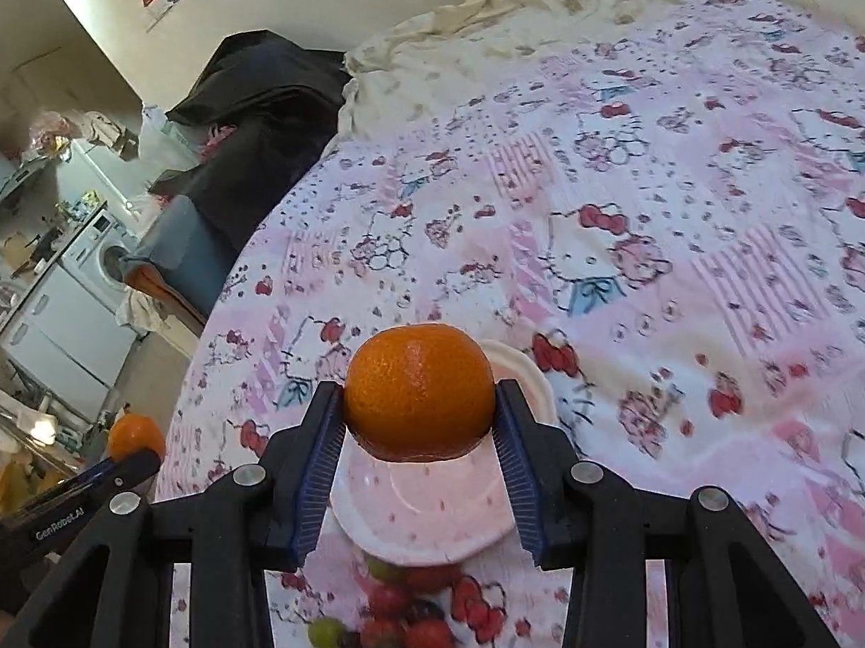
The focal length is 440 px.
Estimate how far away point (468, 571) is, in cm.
25.3
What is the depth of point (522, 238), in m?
0.45
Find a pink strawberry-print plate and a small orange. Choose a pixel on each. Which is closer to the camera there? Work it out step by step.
Pink strawberry-print plate: pixel (414, 514), depth ~ 30.7 cm
Small orange: pixel (418, 384), depth ~ 10.5 cm
Compare the depths: 10.5 < 30.7
Answer: small orange
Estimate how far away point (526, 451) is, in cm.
8.4
